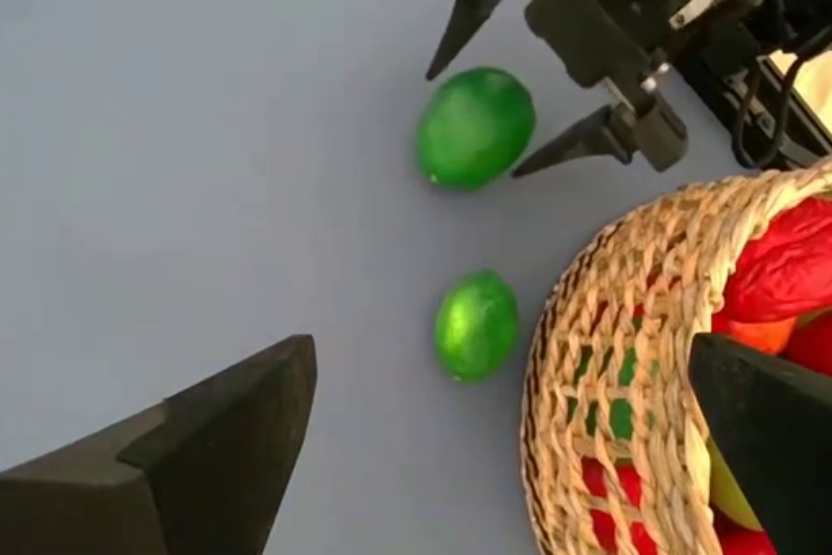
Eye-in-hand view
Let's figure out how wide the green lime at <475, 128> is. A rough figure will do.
3in
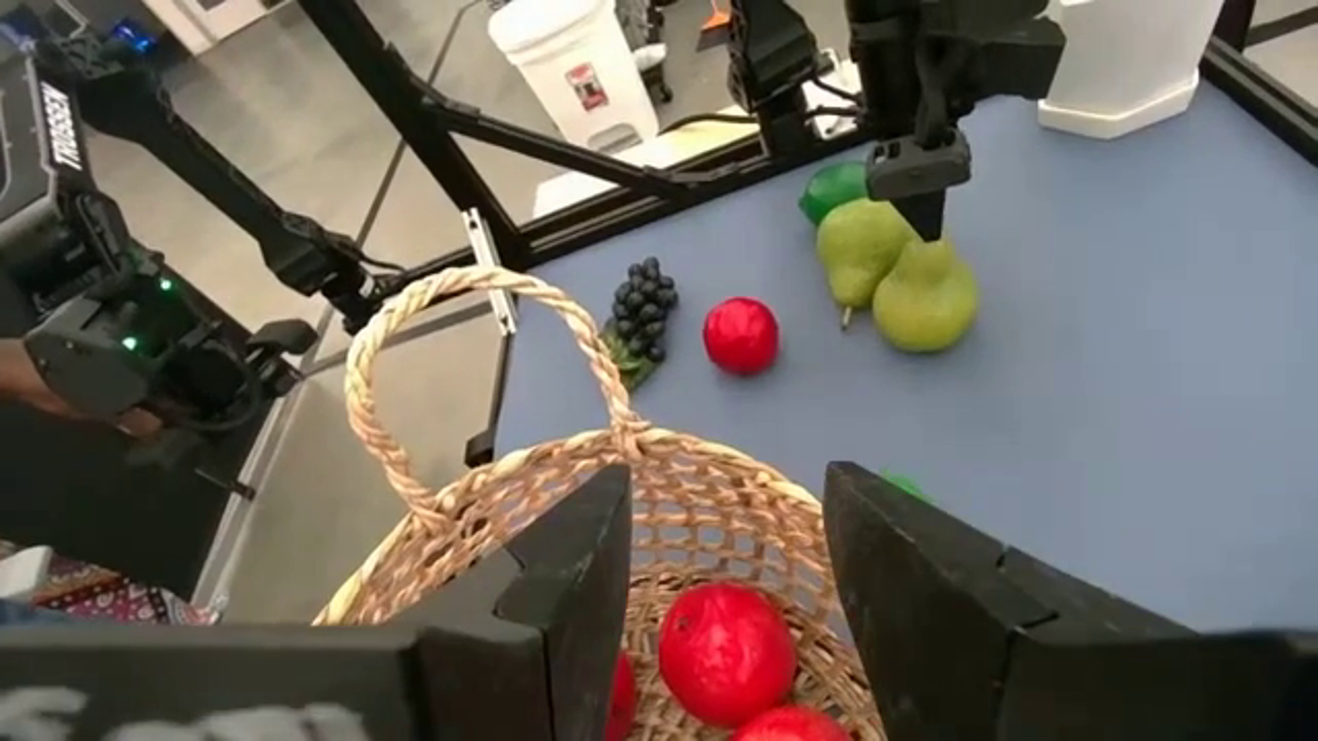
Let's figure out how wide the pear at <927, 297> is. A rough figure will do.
3in
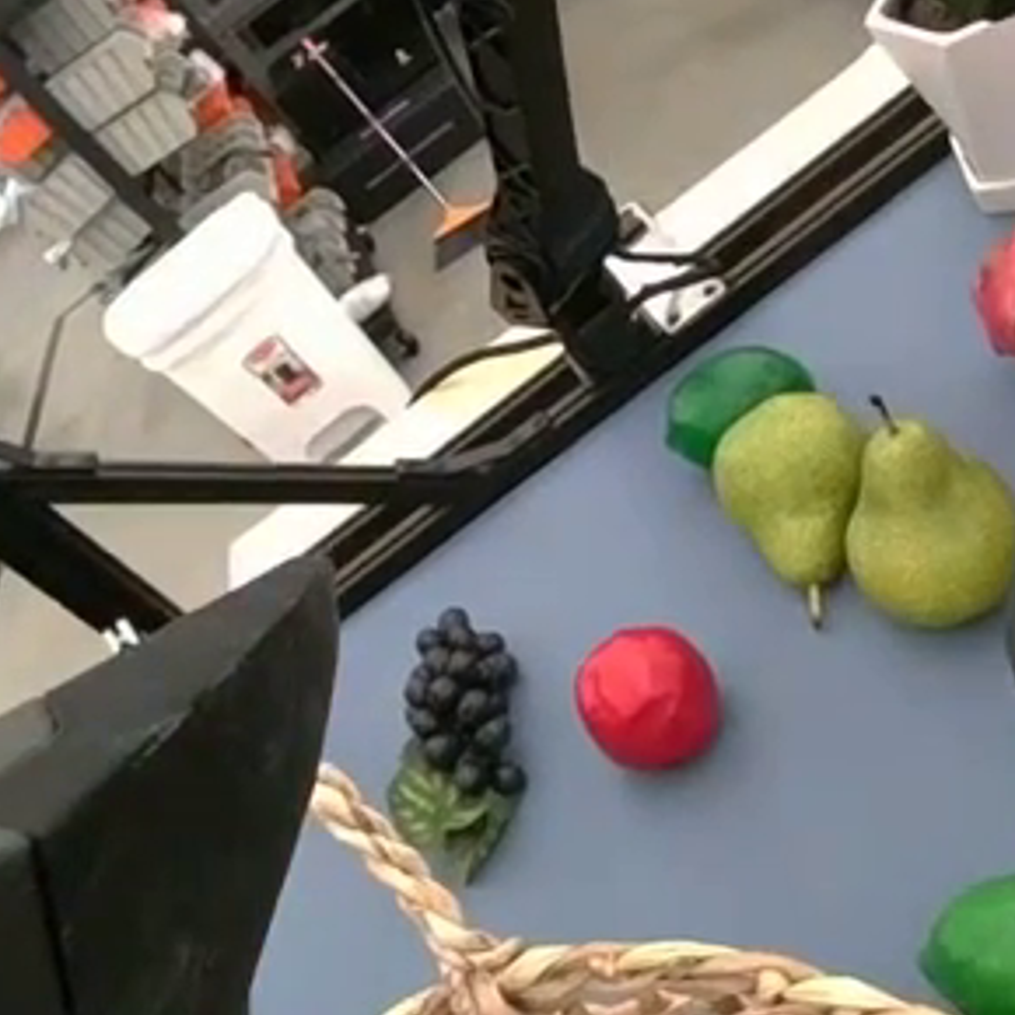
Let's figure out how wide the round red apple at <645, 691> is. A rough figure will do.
3in
